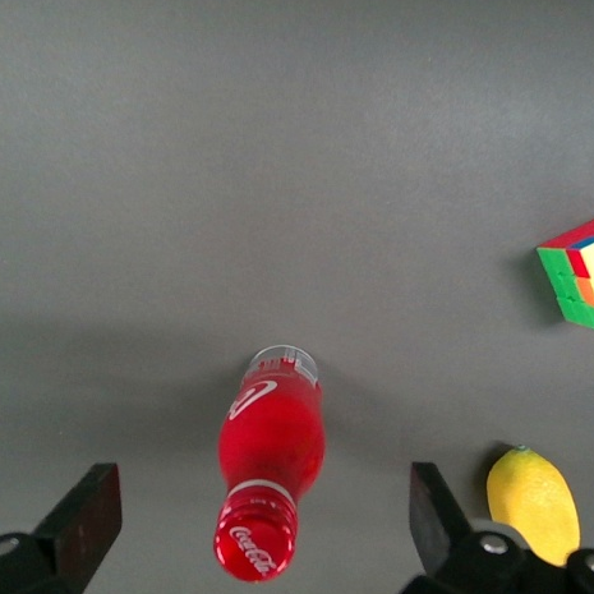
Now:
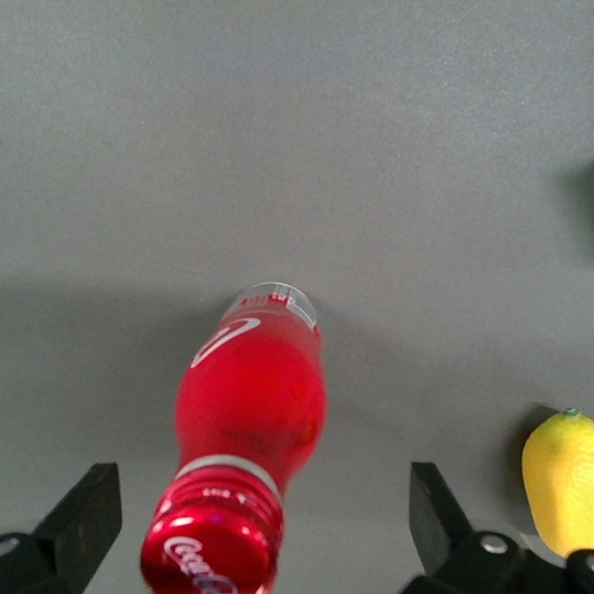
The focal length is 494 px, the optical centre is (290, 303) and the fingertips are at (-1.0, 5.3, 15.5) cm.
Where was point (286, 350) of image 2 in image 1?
[296, 405]
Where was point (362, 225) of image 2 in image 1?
[353, 300]
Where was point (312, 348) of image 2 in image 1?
[314, 401]
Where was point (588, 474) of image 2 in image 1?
[534, 498]
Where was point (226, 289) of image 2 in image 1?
[245, 350]
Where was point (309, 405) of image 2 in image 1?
[313, 445]
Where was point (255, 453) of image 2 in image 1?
[278, 478]
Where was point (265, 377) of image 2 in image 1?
[281, 427]
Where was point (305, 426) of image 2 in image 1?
[310, 460]
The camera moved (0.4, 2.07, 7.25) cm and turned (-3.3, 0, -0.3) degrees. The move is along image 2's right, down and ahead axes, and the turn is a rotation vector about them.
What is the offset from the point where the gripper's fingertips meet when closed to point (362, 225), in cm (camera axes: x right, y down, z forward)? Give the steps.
Same point in image 1: (353, 300)
Lens distortion: small
With the camera's turn undone = (353, 300) rotated by (3.3, 0, 0.3) degrees = (353, 272)
Disparity in y = 272 - 225 = 47 px
Pixels from centre = 272 - 303 = -31 px
Depth = (focal length × move down - pixels from centre × move ahead) / disparity = (494 × 2.07 - (-31) × 7.25) / 47 = (1022.58 - (-224.75)) / 47 = 1247.33 / 47 = 26.5 cm
Right of the camera = (x - centre x) × depth / focal length = (362 - 290) × 26.5 / 494 = 3.9 cm
Down from the camera = (y - centre y) × depth / focal length = (225 - 303) × 26.5 / 494 = -4.2 cm
From the fingertips = (right, down, depth) - fingertips = (3.9, -4.2, 26.5) - (-1.0, 5.3, 15.5) = (4.9, -9.5, 11.0) cm
Between the fingers? no
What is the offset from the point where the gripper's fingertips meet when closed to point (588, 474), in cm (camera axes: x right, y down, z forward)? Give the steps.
Same point in image 1: (534, 498)
Lens distortion: small
With the camera's turn undone = (534, 498) rotated by (3.3, 0, 0.3) degrees = (528, 467)
Disparity in x = 528 - 588 = -60 px
Pixels from centre = 528 - 290 = 238 px
Depth = (focal length × move right - pixels from centre × move ahead) / disparity = (494 × 0.4 - 238 × 7.25) / (-60) = (197.6 - 1725.5) / (-60) = -1527.9 / (-60) = 25.5 cm
Right of the camera ≈ 15.5 cm
Down from the camera ≈ 9.0 cm
From the fingertips = (right, down, depth) - fingertips = (15.5, 9.0, 25.5) - (-1.0, 5.3, 15.5) = (16.5, 3.7, 10.0) cm
Between the fingers? no
